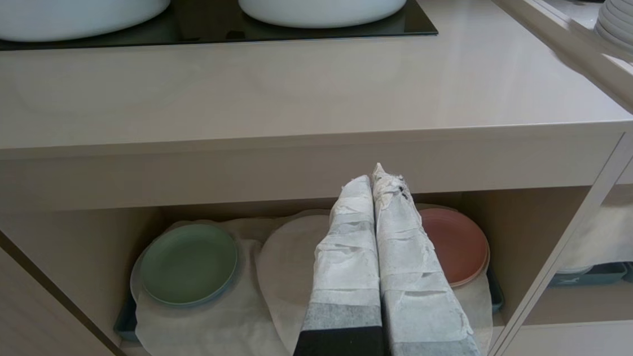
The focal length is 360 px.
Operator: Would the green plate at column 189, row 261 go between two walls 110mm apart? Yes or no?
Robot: No
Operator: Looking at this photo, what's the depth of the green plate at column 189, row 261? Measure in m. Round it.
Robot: 0.78m
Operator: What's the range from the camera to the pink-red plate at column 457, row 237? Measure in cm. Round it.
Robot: 75cm
